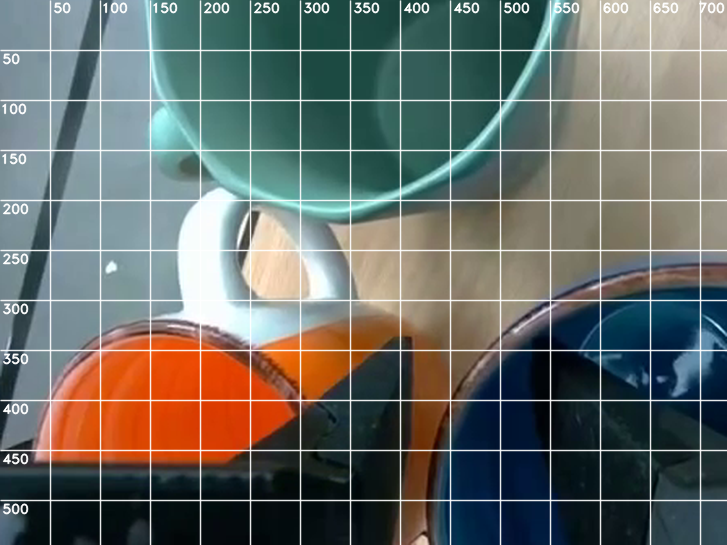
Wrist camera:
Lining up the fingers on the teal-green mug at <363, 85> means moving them 3.4 cm left and 5.3 cm up.
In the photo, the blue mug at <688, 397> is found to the right of the gripper.
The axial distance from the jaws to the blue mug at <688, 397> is 4.0 cm.
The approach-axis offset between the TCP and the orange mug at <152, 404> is 2.0 cm.
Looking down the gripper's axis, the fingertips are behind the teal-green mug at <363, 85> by 9.2 cm.
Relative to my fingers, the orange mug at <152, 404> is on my left.
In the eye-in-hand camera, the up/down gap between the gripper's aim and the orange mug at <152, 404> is 2.4 cm down.
